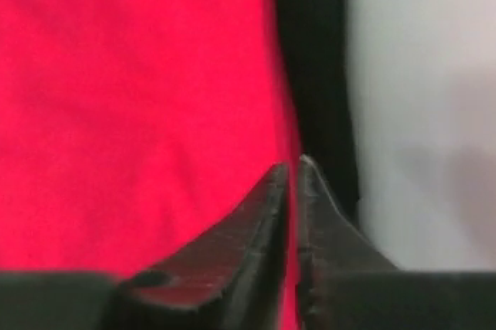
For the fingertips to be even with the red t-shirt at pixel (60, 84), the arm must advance 4.0in.
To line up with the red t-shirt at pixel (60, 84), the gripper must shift left.
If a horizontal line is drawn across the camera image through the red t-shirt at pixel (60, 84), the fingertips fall below it.
